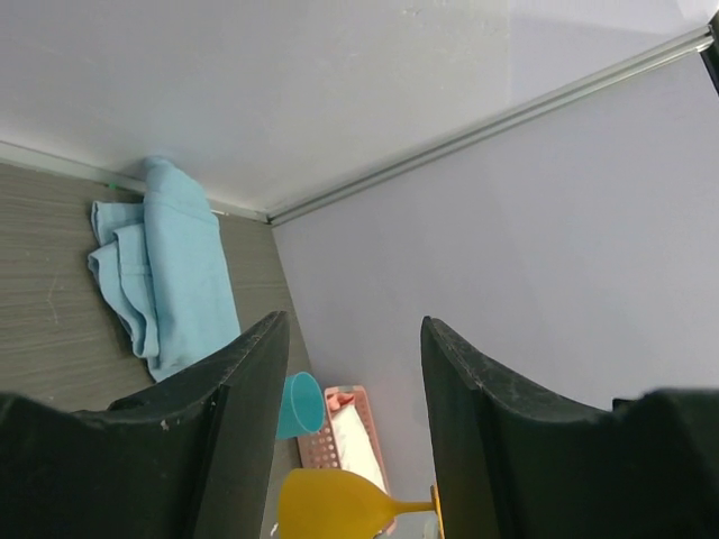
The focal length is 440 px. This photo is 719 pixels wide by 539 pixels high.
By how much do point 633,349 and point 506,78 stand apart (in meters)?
0.567

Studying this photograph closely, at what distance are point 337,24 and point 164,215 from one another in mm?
337

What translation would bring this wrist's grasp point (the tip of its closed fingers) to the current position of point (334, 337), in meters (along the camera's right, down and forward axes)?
(-0.058, 0.139, 0.890)

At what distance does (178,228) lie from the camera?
0.624 meters

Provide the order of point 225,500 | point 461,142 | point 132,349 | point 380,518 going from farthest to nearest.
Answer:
point 461,142, point 132,349, point 380,518, point 225,500

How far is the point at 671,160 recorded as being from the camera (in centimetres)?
83.6

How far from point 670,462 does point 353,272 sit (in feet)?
3.268

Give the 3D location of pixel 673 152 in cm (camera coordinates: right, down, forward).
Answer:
(60.3, -22.9, 83.5)

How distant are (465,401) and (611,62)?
98.0 cm

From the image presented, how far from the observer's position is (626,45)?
30.71 inches

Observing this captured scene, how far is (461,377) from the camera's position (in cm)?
9.0

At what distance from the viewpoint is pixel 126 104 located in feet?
1.697

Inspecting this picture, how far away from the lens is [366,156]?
91.3 centimetres

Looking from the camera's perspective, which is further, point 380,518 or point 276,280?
point 276,280

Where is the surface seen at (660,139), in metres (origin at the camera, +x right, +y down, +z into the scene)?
(0.583, -0.255, 0.844)

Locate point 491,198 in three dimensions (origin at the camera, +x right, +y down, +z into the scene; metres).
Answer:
(0.282, -0.156, 0.939)

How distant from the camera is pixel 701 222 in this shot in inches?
32.10

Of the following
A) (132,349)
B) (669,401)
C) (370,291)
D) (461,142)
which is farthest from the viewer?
(370,291)

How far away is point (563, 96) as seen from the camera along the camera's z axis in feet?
2.904

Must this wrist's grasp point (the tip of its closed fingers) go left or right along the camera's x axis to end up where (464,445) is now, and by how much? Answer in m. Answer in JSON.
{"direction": "right", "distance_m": 0.023}

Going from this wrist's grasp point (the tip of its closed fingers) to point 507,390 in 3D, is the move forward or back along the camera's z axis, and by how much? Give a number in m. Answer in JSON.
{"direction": "back", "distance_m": 0.067}

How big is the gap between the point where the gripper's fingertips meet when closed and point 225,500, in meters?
0.078

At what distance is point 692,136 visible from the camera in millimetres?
827

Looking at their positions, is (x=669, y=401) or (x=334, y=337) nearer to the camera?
(x=669, y=401)

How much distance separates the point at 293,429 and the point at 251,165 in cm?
46.4
